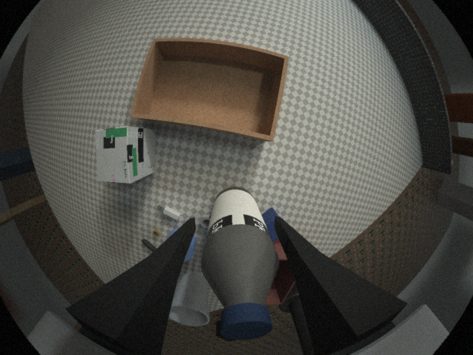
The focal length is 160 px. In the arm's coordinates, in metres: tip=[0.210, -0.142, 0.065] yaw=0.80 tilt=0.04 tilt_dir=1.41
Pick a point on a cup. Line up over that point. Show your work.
Cup: pixel (192, 298)
Where the gripper would land: (232, 193)
Offset right in the image ~ -0.070 m
Offset up in the image ~ -0.164 m
Image right, in the arm's axes = (cos(yaw), sin(yaw)) = (cos(0.80), sin(0.80)) = (0.697, 0.717)
Image up, in the arm's axes = (-sin(yaw), cos(yaw)) = (-0.717, 0.697)
Move = offset right * image right + offset up * image up = -0.070 * (0.697, 0.717) + (-0.164) * (-0.717, 0.697) = (0.069, -0.164) m
Goal = tip + move = (0.210, -0.142) + (0.069, -0.164) = (0.279, -0.306) m
Distance to move = sqrt(0.069**2 + (-0.164)**2) = 0.178 m
Lined up before moving (within 0.02 m)? 0.178 >= 0.02, so no
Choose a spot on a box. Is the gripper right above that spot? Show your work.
Box: pixel (125, 154)
Where the gripper would land: (232, 193)
Offset right in the image ~ -0.121 m
Offset up in the image ~ 0.067 m
Image right, in the arm's axes = (cos(yaw), sin(yaw)) = (cos(0.80), sin(0.80)) = (0.697, 0.717)
Image up, in the arm's axes = (-sin(yaw), cos(yaw)) = (-0.717, 0.697)
Move = offset right * image right + offset up * image up = -0.121 * (0.697, 0.717) + 0.067 * (-0.717, 0.697) = (-0.132, -0.040) m
Goal = tip + move = (0.210, -0.142) + (-0.132, -0.040) = (0.078, -0.182) m
Distance to move = sqrt((-0.132)**2 + (-0.040)**2) = 0.138 m
Lined up (within 0.02 m)? 0.138 >= 0.02, so no
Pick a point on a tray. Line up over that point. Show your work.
Tray: pixel (211, 86)
Where the gripper would land: (232, 193)
Offset right in the image ~ -0.027 m
Offset up in the image ~ 0.156 m
Image right, in the arm's axes = (cos(yaw), sin(yaw)) = (cos(0.80), sin(0.80)) = (0.697, 0.717)
Image up, in the arm's axes = (-sin(yaw), cos(yaw)) = (-0.717, 0.697)
Move = offset right * image right + offset up * image up = -0.027 * (0.697, 0.717) + 0.156 * (-0.717, 0.697) = (-0.131, 0.089) m
Goal = tip + move = (0.210, -0.142) + (-0.131, 0.089) = (0.079, -0.053) m
Distance to move = sqrt((-0.131)**2 + 0.089**2) = 0.158 m
Lined up before moving (within 0.02 m)? 0.158 >= 0.02, so no
